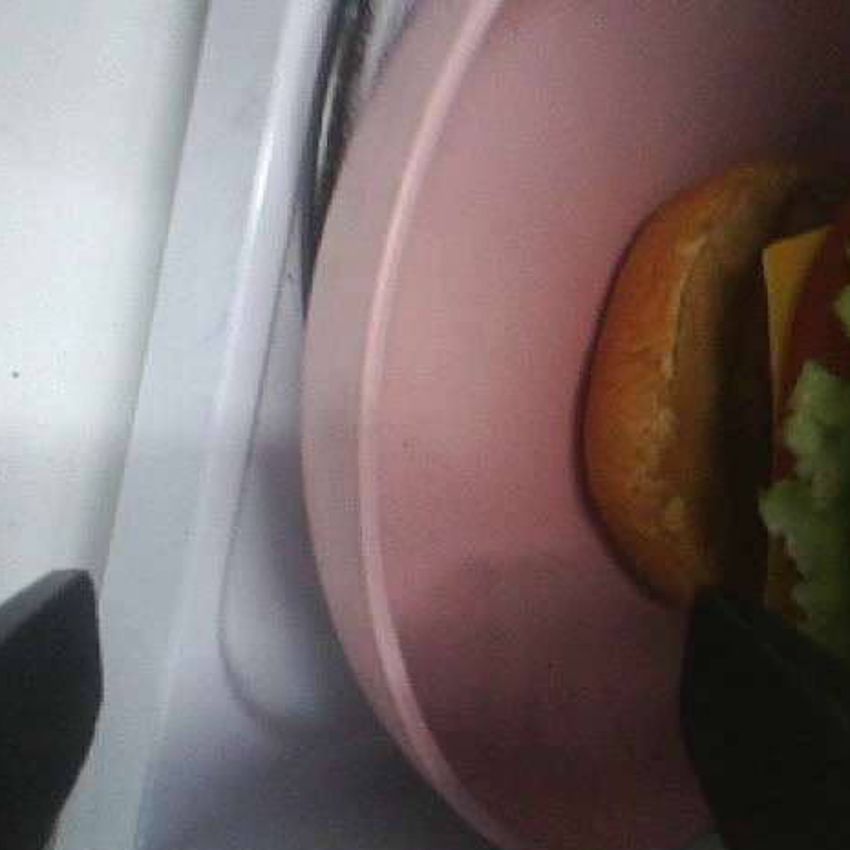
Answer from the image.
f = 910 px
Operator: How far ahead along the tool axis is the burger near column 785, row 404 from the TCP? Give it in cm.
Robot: 6.2 centimetres
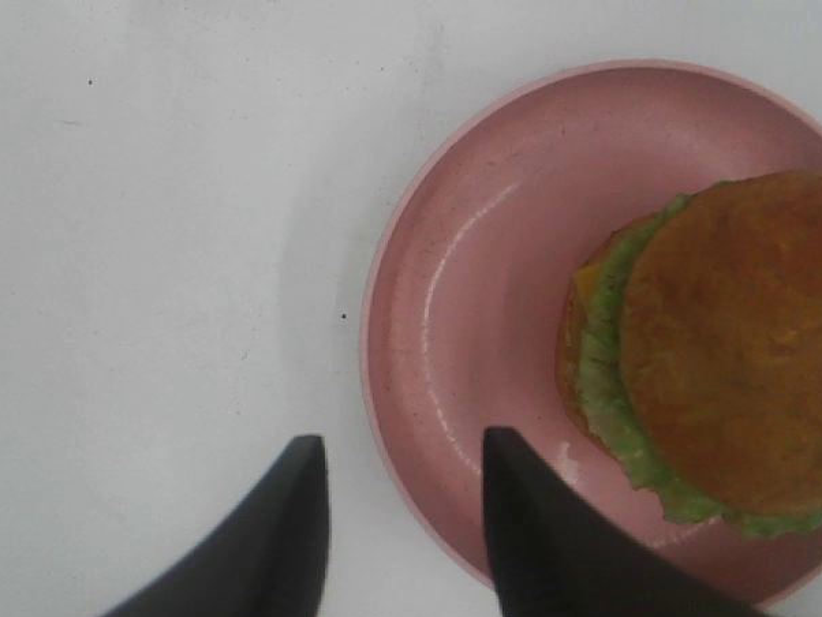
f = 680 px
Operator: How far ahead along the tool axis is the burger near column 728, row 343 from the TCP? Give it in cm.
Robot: 6.8 centimetres
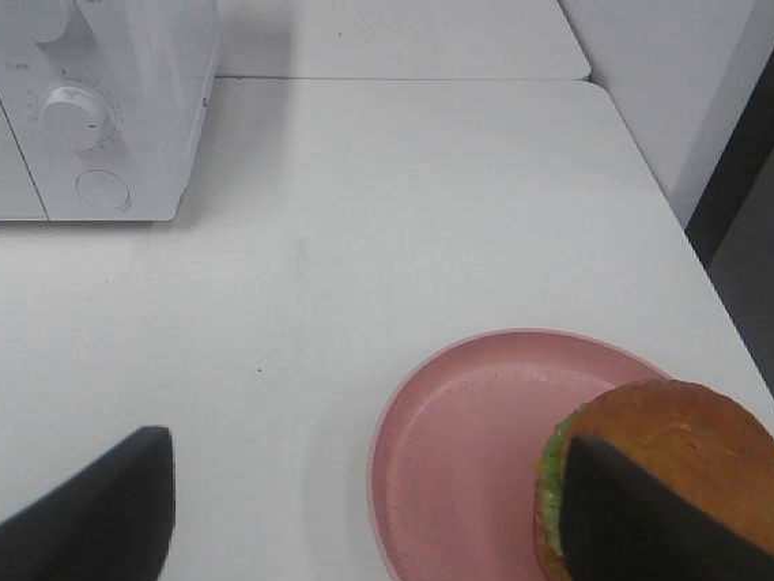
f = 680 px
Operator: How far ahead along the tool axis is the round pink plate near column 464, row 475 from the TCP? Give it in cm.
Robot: 22.3 centimetres
